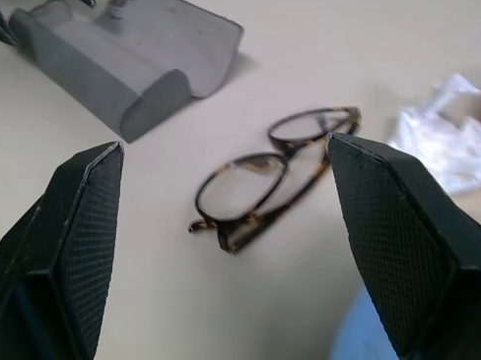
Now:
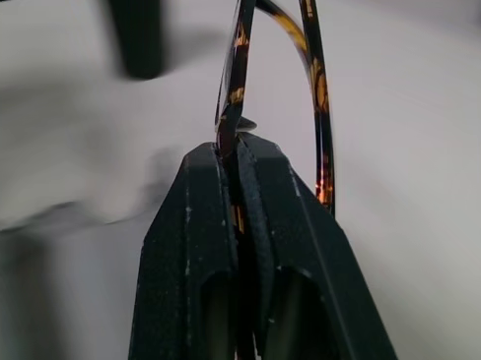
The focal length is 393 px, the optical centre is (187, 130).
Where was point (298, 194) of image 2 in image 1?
on the gripper
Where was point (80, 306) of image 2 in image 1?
[37, 88]
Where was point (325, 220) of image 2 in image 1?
on the gripper
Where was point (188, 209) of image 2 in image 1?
on the gripper
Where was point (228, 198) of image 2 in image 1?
on the gripper
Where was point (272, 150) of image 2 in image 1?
on the gripper
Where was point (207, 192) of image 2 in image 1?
on the gripper
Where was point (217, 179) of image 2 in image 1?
on the gripper
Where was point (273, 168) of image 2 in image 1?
on the gripper
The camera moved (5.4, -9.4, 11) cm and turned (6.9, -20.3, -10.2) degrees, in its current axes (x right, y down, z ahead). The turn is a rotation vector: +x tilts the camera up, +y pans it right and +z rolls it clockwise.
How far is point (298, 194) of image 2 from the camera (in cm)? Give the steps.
Match in image 1: it moves with the camera, so can't triangulate
Depth by eye ≈ 6.7 cm
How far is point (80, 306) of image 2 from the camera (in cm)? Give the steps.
Match in image 1: (37, 88)
Lens distortion: small
Corrected for the turn = (37, 88) rotated by (-6.9, 20.3, 10.2) degrees = (188, 125)
Shift in y = 125 - 306 = -181 px
Pixels from centre = 125 - 130 = -5 px
Depth = (focal length * move down - pixels from centre * move ahead) / shift = (393 * (-9.4) - (-5) * 11) / (-181) = (-3694.2 - (-55)) / (-181) = -3639.2 / (-181) = 20.1 cm
